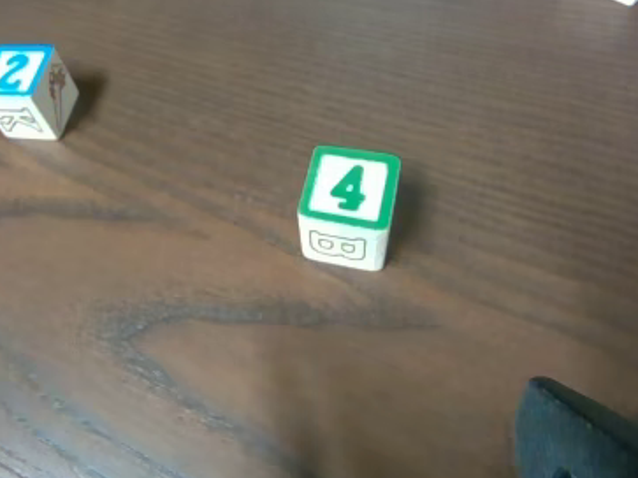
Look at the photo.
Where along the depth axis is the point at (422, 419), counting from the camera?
Roughly 18.6 cm.
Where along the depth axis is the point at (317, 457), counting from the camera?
Roughly 18.1 cm.
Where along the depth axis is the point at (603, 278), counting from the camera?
Roughly 20.7 cm.
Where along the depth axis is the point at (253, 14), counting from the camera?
Roughly 27.6 cm.
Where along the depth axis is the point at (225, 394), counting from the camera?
Roughly 19.0 cm.
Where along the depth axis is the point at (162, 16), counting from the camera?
Roughly 27.9 cm.
